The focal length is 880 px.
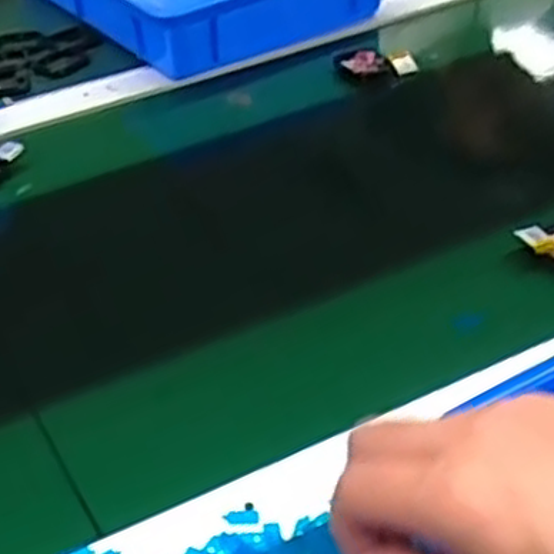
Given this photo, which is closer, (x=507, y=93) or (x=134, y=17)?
(x=134, y=17)

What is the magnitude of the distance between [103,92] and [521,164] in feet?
2.915

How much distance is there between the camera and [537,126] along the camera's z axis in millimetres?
1409

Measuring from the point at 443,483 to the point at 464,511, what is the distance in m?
0.011

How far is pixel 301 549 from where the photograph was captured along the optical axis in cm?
38.1

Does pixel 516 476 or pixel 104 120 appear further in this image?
pixel 104 120

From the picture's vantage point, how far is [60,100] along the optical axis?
28.19 inches

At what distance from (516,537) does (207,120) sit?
1.684 feet

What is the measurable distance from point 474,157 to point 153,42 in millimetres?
842

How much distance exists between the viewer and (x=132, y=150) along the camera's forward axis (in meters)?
0.703

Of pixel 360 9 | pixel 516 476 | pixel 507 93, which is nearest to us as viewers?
pixel 516 476

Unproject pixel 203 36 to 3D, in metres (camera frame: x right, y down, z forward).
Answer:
(-0.060, -0.192, 0.721)

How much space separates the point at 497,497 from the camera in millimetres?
280

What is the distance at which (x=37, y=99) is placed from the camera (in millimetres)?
715

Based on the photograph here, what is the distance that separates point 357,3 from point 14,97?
1.004 feet

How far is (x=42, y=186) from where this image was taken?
0.656m

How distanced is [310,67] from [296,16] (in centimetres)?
7.0

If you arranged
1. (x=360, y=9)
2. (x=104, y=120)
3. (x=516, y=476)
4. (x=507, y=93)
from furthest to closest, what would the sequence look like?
(x=507, y=93), (x=360, y=9), (x=104, y=120), (x=516, y=476)

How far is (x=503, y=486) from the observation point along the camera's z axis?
282 mm

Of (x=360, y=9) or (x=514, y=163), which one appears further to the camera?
(x=514, y=163)

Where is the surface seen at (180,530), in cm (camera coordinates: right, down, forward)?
(-4.3, 11.4, 38.8)

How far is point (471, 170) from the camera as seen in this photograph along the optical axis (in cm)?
147.6

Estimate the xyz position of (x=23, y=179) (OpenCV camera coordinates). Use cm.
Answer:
(-18.6, -7.2, 64.1)
